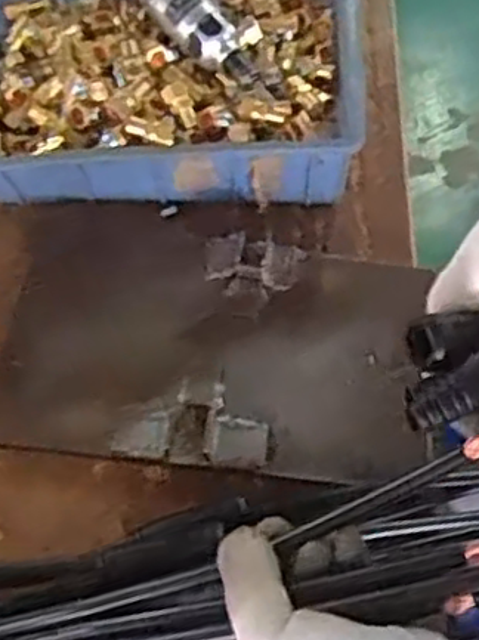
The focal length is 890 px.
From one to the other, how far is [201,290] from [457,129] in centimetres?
115.9

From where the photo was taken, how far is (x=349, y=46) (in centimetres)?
67.1

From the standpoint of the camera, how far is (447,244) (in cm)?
159.0

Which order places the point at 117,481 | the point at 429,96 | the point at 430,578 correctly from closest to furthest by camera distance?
1. the point at 430,578
2. the point at 117,481
3. the point at 429,96

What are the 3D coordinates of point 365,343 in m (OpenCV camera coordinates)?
(0.089, 0.017, 0.628)

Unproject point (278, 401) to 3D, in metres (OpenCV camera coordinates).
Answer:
(0.027, 0.056, 0.612)

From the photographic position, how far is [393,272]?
25.69 inches

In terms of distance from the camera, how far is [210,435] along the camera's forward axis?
59.5 cm

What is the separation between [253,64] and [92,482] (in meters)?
0.324

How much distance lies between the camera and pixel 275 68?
668 mm

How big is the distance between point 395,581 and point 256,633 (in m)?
0.072

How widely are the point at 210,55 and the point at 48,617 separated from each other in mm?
398

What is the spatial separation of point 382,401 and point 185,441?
0.448 feet

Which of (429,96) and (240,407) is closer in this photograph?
(240,407)

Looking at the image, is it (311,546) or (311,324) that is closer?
(311,546)

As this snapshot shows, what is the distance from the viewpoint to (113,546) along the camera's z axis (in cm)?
57.7

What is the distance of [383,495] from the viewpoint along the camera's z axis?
0.432m

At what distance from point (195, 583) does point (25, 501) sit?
197mm

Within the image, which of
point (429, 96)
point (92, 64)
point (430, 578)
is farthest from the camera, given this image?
point (429, 96)

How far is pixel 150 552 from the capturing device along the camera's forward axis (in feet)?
1.815

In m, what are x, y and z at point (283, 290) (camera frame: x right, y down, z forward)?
(0.032, -0.021, 0.647)

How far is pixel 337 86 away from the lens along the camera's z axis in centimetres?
65.9

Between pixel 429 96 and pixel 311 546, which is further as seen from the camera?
pixel 429 96
